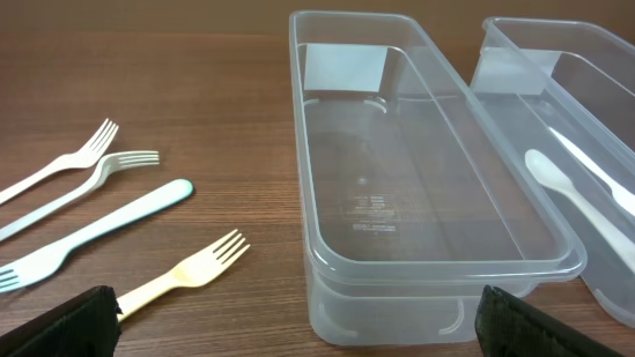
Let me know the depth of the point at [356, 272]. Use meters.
around 0.173 m
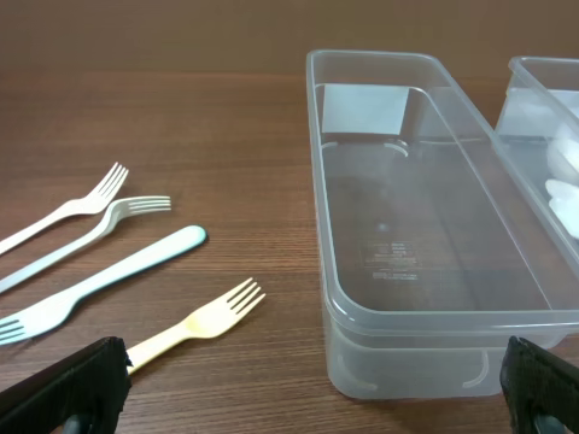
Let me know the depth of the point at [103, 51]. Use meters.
around 0.562 m
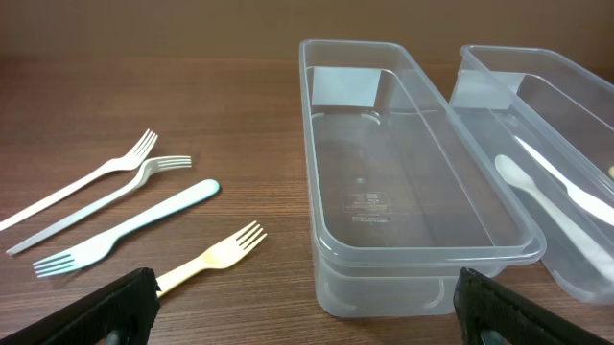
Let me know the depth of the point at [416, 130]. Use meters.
around 0.373 m
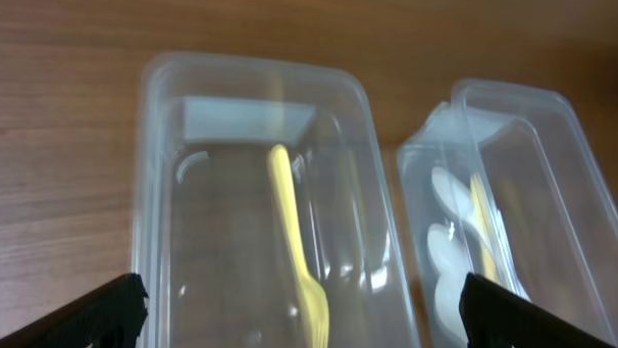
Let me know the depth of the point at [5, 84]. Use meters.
around 0.234 m
